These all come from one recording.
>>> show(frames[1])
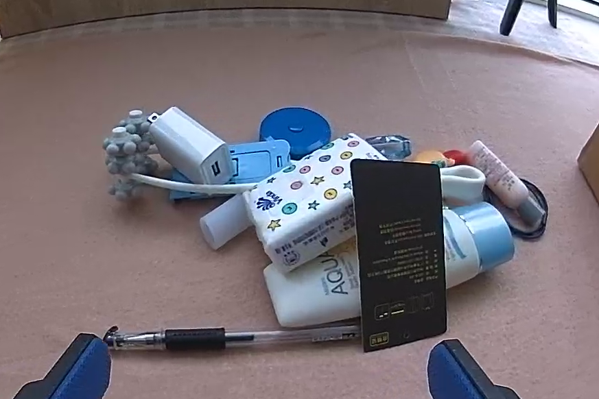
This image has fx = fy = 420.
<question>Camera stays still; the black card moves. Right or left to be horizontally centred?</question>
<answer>left</answer>
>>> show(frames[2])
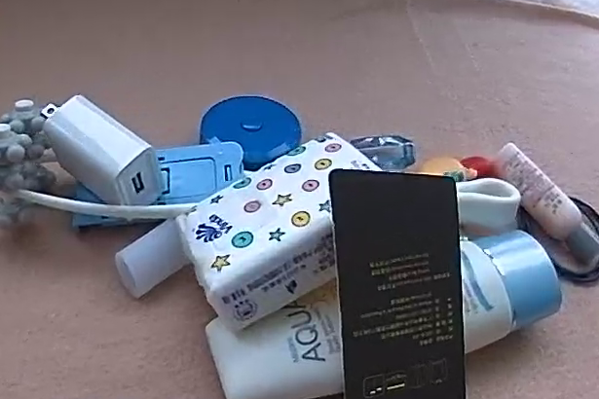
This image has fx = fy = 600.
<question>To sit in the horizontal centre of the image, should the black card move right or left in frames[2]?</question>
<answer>left</answer>
